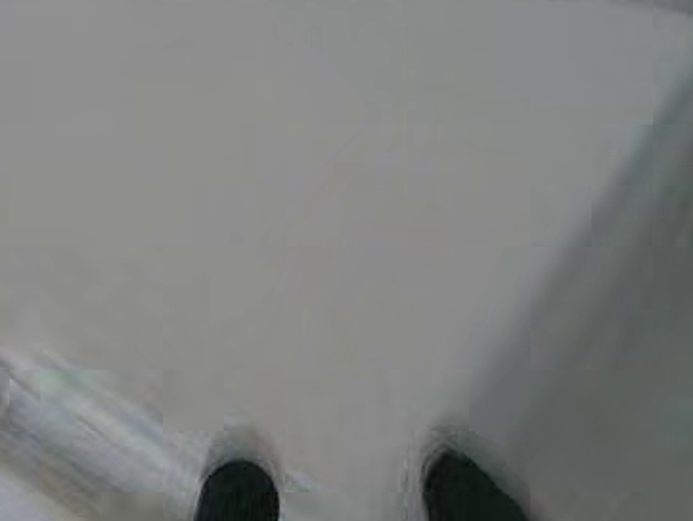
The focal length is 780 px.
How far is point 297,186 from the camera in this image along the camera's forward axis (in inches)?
11.94

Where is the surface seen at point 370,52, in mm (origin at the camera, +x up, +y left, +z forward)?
(100, -11, 394)

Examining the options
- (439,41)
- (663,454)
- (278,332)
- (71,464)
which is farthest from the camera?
(663,454)

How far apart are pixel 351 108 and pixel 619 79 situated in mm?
141

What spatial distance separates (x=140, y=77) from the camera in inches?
13.96

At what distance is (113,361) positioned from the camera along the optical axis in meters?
0.224

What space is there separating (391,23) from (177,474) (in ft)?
0.962

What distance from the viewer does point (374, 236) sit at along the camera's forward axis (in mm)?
285

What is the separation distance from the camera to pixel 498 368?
252 mm

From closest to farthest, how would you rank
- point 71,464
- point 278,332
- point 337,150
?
1. point 71,464
2. point 278,332
3. point 337,150

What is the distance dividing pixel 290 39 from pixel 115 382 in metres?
0.232

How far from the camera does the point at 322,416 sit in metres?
0.220

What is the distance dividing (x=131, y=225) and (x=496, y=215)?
0.137 metres

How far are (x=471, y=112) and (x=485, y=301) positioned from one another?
0.122m

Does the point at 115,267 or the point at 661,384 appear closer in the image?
the point at 115,267

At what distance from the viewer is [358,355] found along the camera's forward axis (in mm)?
241

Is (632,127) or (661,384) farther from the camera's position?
(661,384)

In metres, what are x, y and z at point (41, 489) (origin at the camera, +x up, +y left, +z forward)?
(-0.058, 0.078, 0.188)

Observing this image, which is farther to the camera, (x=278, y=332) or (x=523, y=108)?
(x=523, y=108)

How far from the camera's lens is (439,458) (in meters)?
0.099

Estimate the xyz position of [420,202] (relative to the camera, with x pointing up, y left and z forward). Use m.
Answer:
(0.022, -0.028, 0.304)

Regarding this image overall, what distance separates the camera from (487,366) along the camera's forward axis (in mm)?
250
